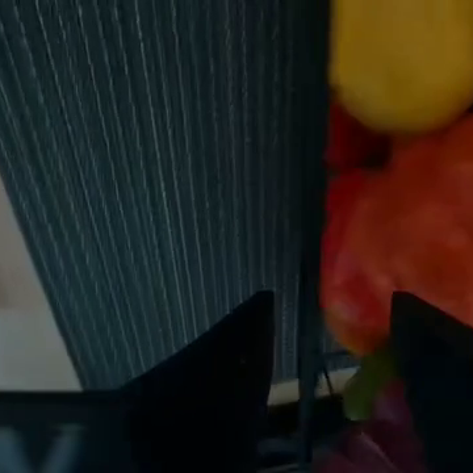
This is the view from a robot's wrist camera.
(1) A crop window starts centred on the image; to move it farther from the orange pepper near (469, 224), should it slide left or right?
Solution: Left
(2) If you spun the picture half a turn, which of the orange pepper near (469, 224) or the lemon near (410, 59) would sit higher in the frame?
Solution: The orange pepper
(3) Turning the photo upside down by spinning it 180 degrees, on which side would the lemon near (410, 59) appear, left or right?
Solution: Left
